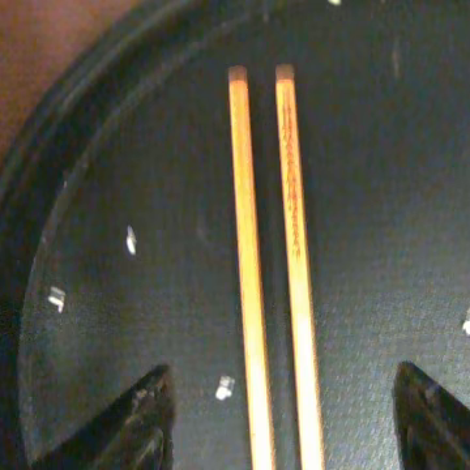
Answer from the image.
fingertip-to-wooden chopstick seen at <239, 90> displacement (cm)	left: 2.0, up: 4.8, forward: 11.9
